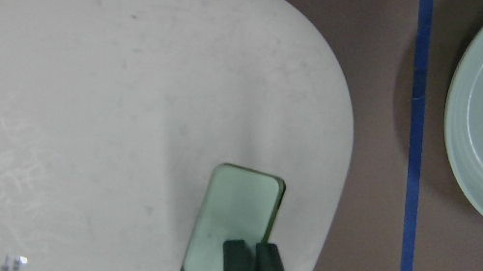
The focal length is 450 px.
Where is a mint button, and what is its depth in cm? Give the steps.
Position in the image: (230, 216)
Edges: (197, 217), (265, 240)
Apparent span = sqrt((265 - 197)^2 + (240 - 217)^2) = 72 px
Real span: about 2.4 cm
Depth = focal length * real span / apparent span = 450 * 2.4 / 72 = 15.0 cm
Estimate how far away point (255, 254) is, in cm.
14.8
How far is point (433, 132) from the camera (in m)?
0.33
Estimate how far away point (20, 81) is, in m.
0.13
